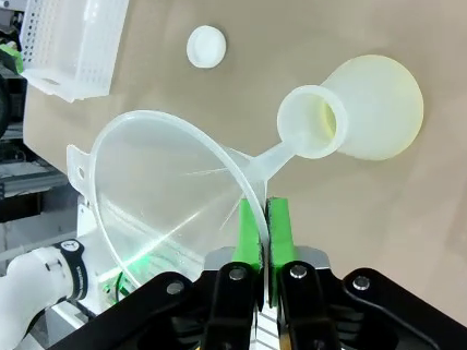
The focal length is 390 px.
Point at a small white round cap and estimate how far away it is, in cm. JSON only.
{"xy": [207, 47], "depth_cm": 48.6}
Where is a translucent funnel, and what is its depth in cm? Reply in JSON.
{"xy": [164, 179], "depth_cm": 17.5}
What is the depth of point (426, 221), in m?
0.369
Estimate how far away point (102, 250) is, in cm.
73.4
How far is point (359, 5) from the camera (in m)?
0.398
